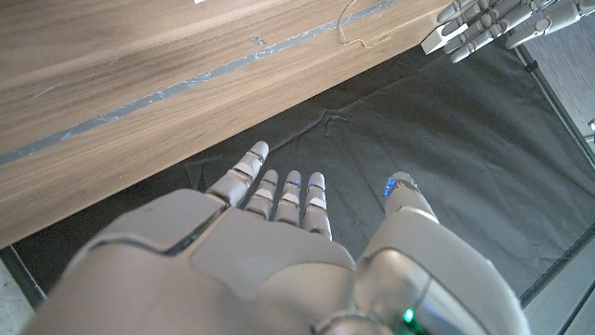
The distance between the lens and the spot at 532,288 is 64.5 centimeters.
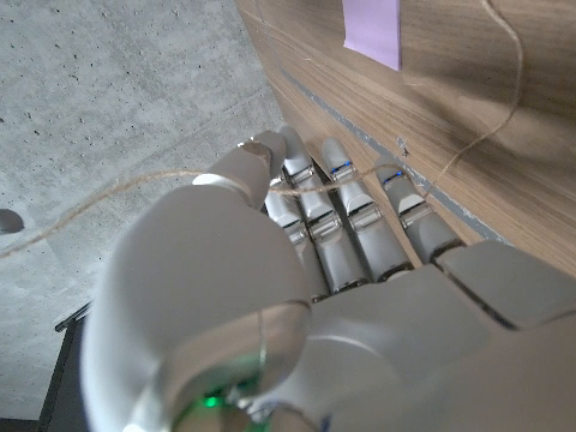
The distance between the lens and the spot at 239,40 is 74.5 centimeters.
